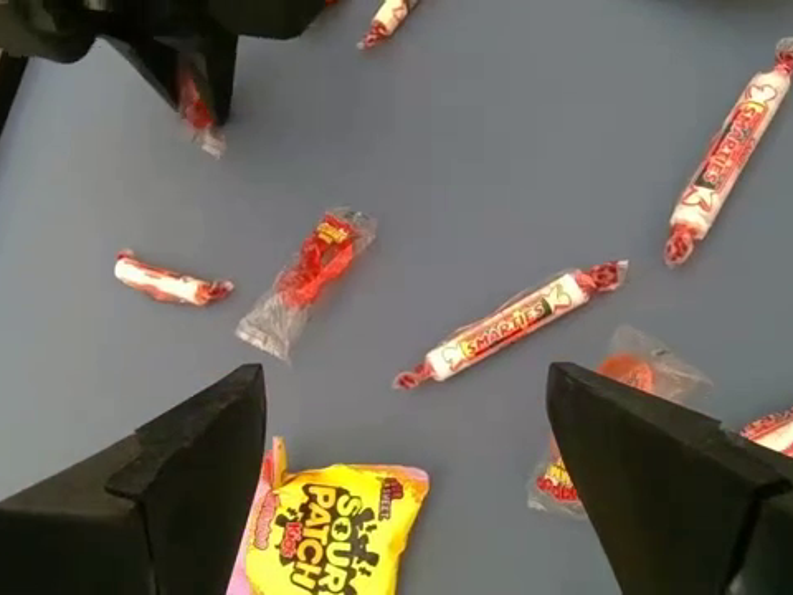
Query: Without any mirroring error, which side of the gripper does the wrapper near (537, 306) show up on in the camera image, right or left? Format: JSON
Result: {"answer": "right"}
Query: If the image is rotated 180 degrees, which side of the yellow packet near (331, 521) does the wrapper end up on: right or left? Format: JSON
Result: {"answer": "left"}
Query: Which of the yellow packet near (331, 521) or the wrapper would a wiper moving downward from the image's top border reach sooner? Format: JSON
Result: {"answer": "the wrapper"}
